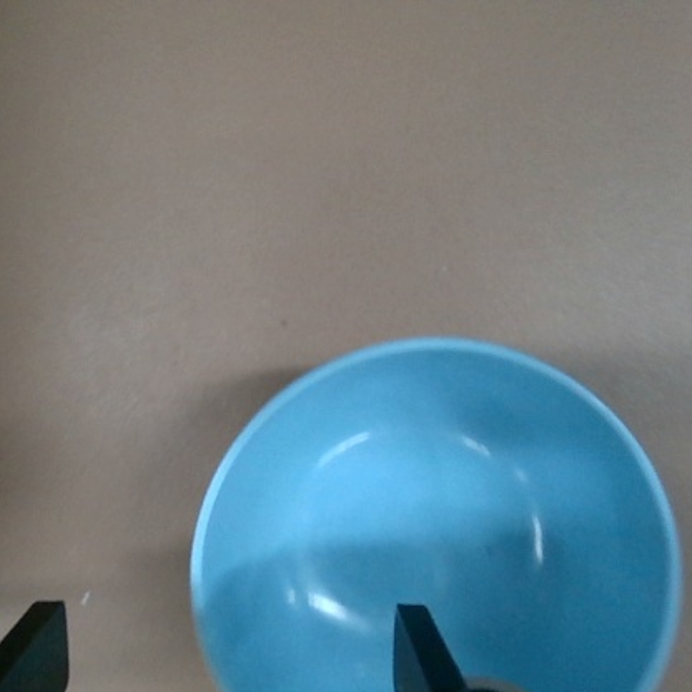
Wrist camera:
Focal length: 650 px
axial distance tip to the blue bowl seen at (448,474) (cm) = 6.1
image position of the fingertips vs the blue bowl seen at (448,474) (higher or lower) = lower
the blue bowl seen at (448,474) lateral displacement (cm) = 7.2 to the right
